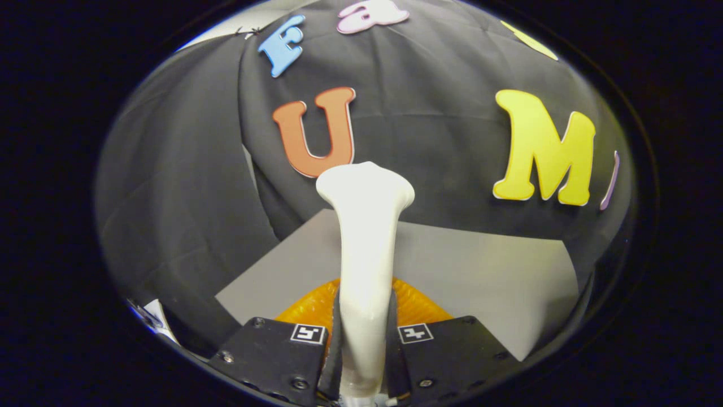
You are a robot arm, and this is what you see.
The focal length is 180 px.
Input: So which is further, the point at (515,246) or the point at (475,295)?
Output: point at (515,246)
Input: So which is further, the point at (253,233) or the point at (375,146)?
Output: point at (253,233)
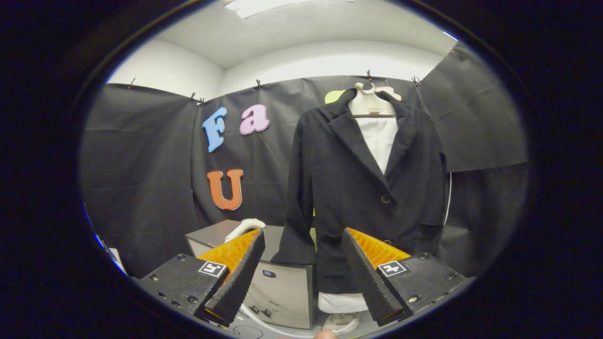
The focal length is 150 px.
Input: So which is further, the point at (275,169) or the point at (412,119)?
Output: point at (275,169)
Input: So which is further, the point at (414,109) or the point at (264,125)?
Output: point at (264,125)
